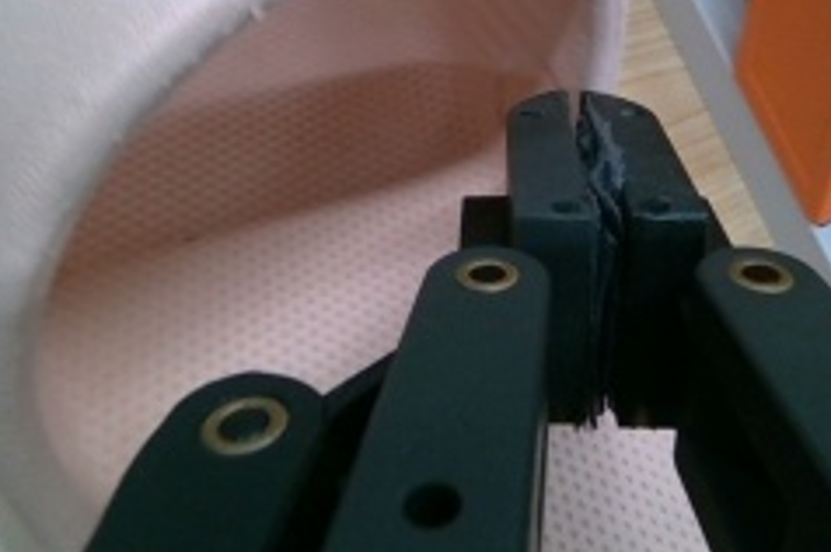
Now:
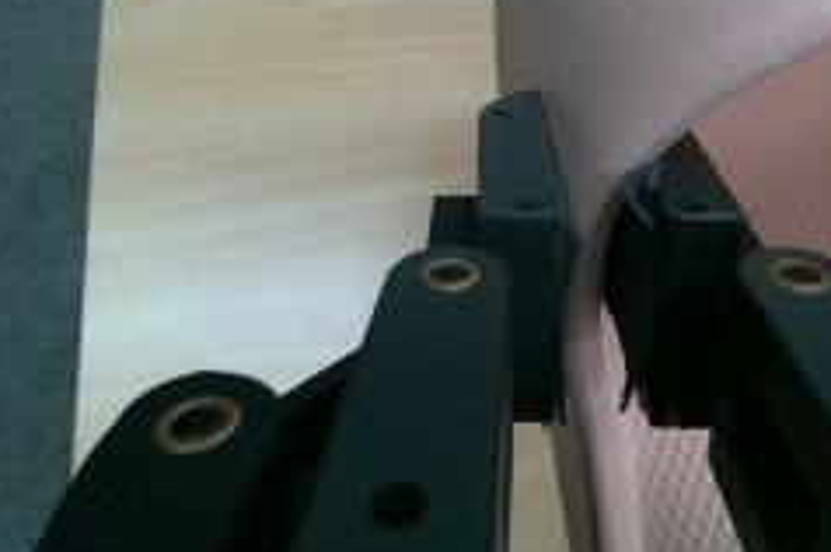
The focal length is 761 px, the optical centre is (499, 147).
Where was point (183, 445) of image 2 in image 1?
on the gripper
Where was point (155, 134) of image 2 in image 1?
out of view
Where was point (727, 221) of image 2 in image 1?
on the gripper
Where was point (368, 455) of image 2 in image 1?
on the gripper
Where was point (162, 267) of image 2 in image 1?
out of view
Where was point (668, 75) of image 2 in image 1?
moved
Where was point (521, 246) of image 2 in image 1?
on the gripper
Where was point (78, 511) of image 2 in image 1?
on the gripper
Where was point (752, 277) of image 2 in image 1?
on the gripper
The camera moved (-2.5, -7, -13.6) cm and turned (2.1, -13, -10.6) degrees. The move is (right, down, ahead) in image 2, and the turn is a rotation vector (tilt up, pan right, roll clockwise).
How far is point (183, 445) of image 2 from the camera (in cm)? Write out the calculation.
In image 1: it moves with the camera, so can't triangulate
Estimated depth: about 5.8 cm
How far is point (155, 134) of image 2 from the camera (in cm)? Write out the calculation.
In image 1: out of view, so can't triangulate
Estimated depth: about 28.9 cm
